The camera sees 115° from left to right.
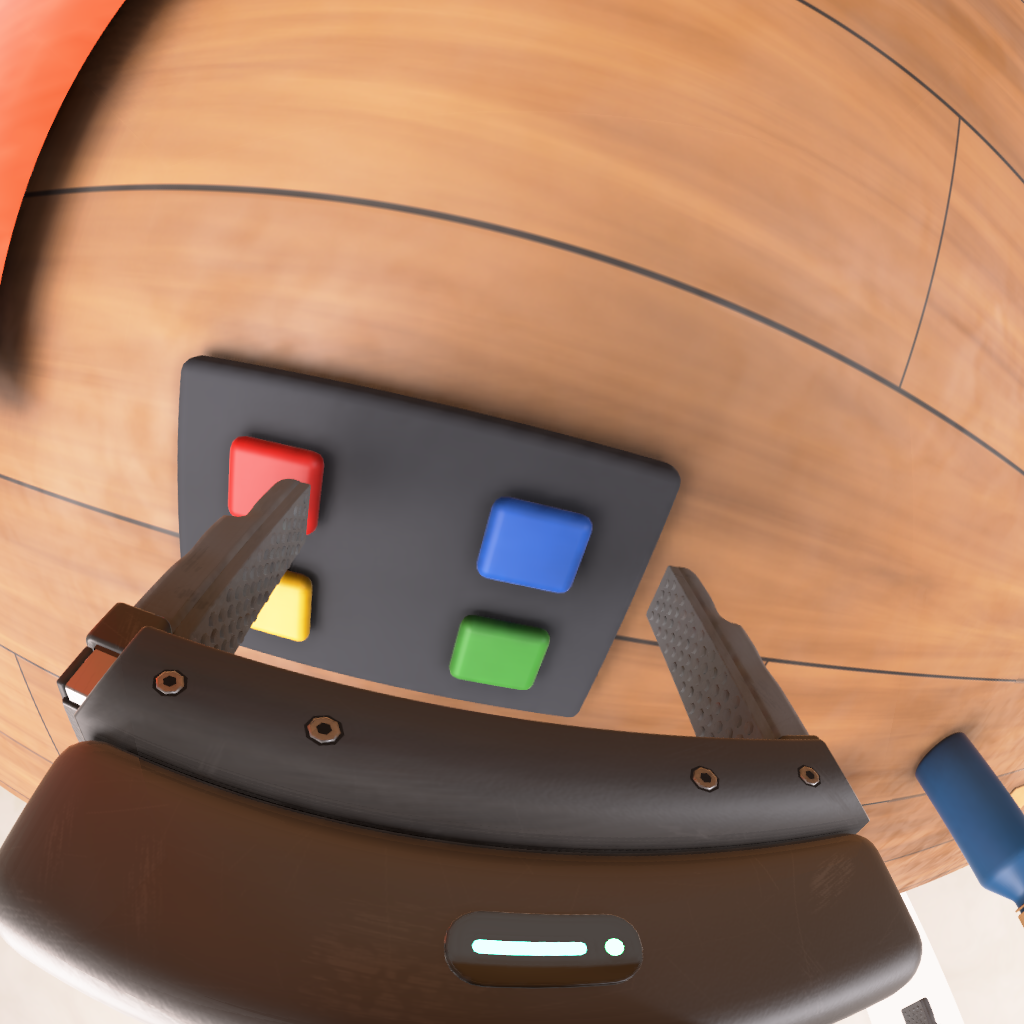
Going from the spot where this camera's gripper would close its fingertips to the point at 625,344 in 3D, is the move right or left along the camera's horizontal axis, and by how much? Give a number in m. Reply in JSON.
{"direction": "right", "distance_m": 0.045}

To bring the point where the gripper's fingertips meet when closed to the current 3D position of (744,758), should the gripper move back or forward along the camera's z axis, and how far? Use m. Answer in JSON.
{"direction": "back", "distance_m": 0.087}

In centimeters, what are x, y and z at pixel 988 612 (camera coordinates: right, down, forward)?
(30.8, 6.5, 22.3)

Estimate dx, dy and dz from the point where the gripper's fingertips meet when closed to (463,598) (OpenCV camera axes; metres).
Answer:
(-0.011, 0.019, 0.031)

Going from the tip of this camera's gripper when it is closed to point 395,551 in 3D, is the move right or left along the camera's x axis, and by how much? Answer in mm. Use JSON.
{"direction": "left", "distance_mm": 34}

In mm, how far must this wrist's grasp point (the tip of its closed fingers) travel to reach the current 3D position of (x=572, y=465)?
40

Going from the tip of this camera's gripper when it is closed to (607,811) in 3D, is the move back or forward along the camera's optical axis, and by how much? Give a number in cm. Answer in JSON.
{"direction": "back", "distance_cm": 9.9}

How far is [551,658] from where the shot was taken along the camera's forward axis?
0.642 ft

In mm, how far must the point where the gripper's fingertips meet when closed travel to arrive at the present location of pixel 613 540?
48

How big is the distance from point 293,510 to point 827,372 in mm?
190

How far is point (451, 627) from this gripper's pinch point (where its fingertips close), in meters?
0.05

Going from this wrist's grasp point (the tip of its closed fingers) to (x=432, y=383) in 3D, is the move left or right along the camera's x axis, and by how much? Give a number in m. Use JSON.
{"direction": "left", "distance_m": 0.020}

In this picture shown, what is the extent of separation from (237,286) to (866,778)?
0.48 metres

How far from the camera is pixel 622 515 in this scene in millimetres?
171

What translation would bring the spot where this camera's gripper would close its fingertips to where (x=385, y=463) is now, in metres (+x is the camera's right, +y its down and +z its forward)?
(-0.034, -0.028, 0.009)

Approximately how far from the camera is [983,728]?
0.28m

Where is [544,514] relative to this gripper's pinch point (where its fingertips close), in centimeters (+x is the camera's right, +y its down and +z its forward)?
(1.7, -1.2, 0.9)

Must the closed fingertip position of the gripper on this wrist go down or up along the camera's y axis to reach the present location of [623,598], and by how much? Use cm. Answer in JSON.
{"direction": "down", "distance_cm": 1.9}

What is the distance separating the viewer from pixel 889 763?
28.0 cm
